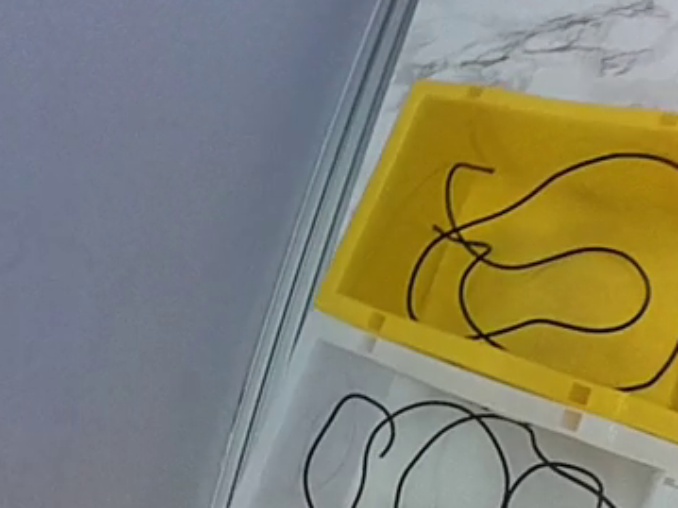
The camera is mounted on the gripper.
depth from camera for pixel x=238, y=93
Roughly is fine. -> 40 centimeters.
What depth would a depth sensor at the camera report for pixel x=633, y=4? Roughly is fine. -> 33 centimeters.
which one is more distant pixel x=675, y=33 or pixel x=280, y=344 -> Pixel x=280, y=344.
does the camera sit more than 50 centimeters from pixel x=348, y=295 -> No.
Tell me the distance from the viewpoint to pixel x=620, y=354. Roughly is fine. -> 27 centimeters.
depth of pixel x=652, y=170
Roughly is fine. -> 25 centimeters.
Tell me how far it is between pixel x=620, y=354 and pixel x=238, y=93. Roughly is fine. -> 28 centimeters.
Find the distance between pixel x=675, y=33 and pixel x=652, y=170. Roughly is fine. -> 12 centimeters.
